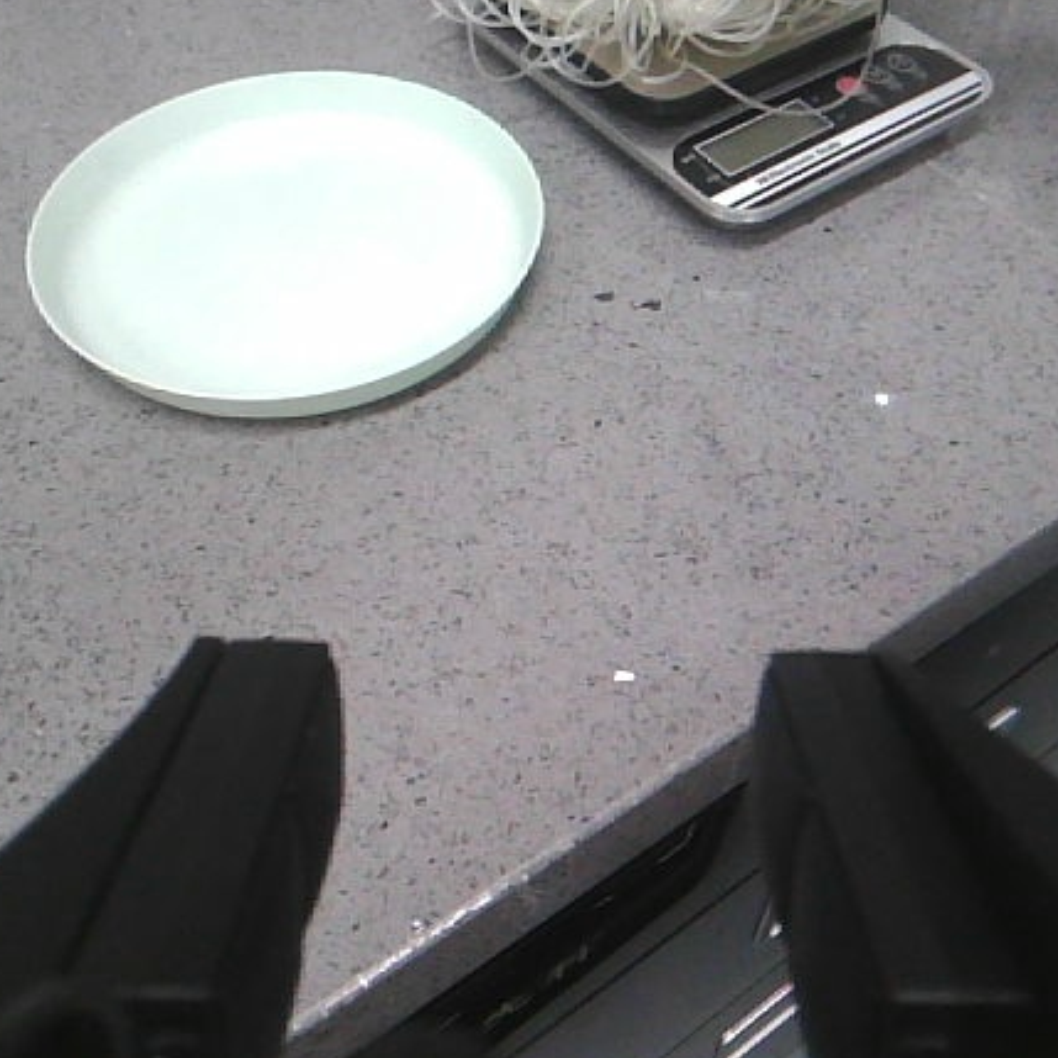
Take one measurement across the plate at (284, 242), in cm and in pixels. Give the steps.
Physical size ≈ 18.0 cm
Edges: (28, 244), (536, 244)
Size in pixels = 536 - 28 = 508 px
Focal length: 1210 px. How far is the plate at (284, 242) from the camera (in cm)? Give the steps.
Depth = focal length × physical size / size in pixels = 1210 × 18.0 / 508 = 42.9 cm
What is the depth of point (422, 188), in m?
0.473
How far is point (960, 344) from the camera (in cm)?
42.4
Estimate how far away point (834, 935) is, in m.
0.088
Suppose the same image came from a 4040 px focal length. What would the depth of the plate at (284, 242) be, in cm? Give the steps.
Depth = focal length × physical size / size in pixels = 4040 × 18.0 / 508 = 143.1 cm
